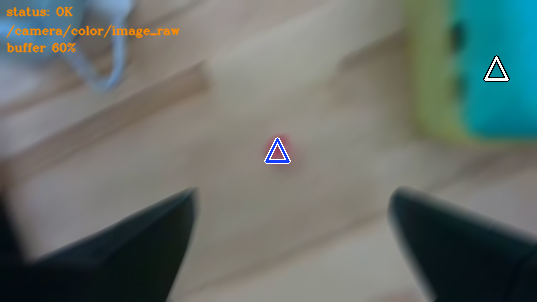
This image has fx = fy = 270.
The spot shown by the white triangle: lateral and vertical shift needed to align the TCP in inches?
3.6 to the right, 2.0 up
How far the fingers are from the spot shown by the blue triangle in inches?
3.8
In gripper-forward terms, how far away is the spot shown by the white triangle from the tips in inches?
1.2
